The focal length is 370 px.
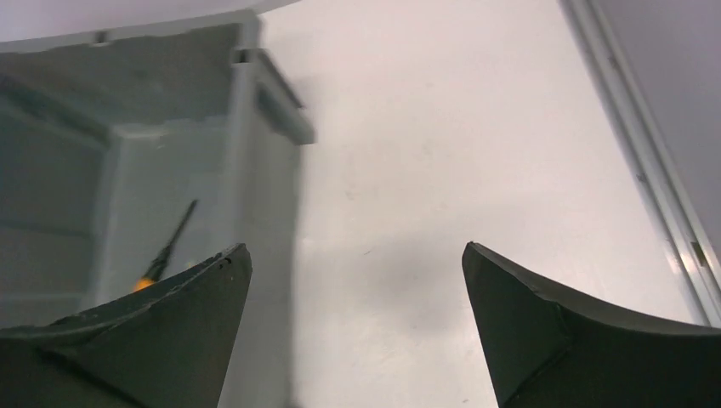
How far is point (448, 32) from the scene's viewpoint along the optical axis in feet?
1.459

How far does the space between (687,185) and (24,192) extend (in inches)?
26.56

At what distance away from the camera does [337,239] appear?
16.18 inches

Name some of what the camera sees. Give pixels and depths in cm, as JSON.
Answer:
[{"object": "bin", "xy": [255, 162], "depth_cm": 29.8}]

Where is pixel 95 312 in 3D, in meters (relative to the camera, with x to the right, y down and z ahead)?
(-0.060, 0.024, 0.082)

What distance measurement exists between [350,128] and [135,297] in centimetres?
36.9

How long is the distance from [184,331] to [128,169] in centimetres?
47.4

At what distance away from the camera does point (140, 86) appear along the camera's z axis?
387 mm

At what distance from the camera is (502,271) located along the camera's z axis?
0.110 meters

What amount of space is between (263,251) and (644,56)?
17.74 inches

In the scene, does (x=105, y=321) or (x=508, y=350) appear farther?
(x=508, y=350)

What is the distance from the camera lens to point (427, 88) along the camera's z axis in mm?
432

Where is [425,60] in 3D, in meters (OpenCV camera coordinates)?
(0.078, -0.177, 0.441)

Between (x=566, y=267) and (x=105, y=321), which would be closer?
(x=105, y=321)

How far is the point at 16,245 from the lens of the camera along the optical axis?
1.198 ft

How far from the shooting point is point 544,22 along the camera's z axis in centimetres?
42.5

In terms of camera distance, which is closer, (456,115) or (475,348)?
(475,348)

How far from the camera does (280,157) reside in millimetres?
368
